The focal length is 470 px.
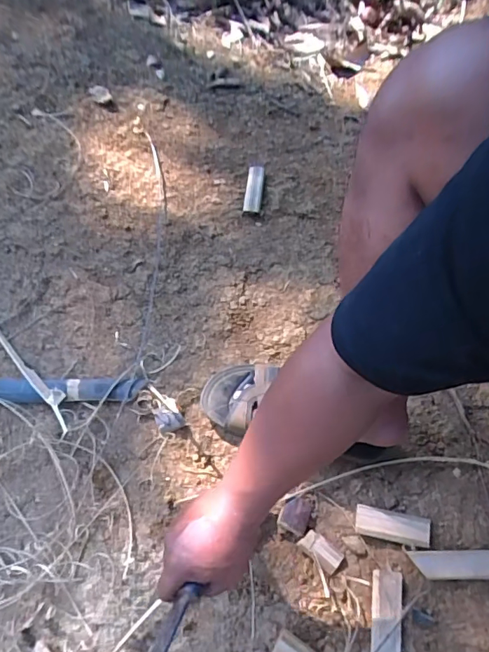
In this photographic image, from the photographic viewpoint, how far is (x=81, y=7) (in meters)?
1.17

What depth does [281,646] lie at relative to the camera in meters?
0.58

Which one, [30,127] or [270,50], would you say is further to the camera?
[270,50]

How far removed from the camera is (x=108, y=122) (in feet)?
3.04

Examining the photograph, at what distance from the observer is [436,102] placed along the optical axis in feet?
1.05

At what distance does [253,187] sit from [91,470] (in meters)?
0.56

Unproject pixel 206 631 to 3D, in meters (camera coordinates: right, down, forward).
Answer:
(-0.048, 0.385, 0.588)

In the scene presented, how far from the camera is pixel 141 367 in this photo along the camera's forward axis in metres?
0.70

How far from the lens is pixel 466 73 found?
0.31m

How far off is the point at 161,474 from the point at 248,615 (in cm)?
21.1

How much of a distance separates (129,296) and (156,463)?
0.27 meters

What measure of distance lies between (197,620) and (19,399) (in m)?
0.39

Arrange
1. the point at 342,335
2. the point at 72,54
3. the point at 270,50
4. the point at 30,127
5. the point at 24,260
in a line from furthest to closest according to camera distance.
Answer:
the point at 270,50 > the point at 72,54 > the point at 30,127 > the point at 24,260 > the point at 342,335

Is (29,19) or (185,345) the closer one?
(185,345)

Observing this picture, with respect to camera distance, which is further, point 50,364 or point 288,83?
point 288,83

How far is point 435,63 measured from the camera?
12.58 inches

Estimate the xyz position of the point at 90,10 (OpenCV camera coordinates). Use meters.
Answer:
(-0.391, -0.798, 1.178)

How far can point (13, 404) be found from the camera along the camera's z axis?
670 millimetres

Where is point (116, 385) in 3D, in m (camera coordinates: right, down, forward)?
(-0.189, 0.087, 0.688)

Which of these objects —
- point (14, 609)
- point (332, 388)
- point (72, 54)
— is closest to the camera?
point (332, 388)

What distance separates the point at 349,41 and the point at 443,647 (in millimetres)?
1301

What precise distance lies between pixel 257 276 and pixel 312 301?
0.10 m

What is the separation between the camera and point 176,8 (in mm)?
1292
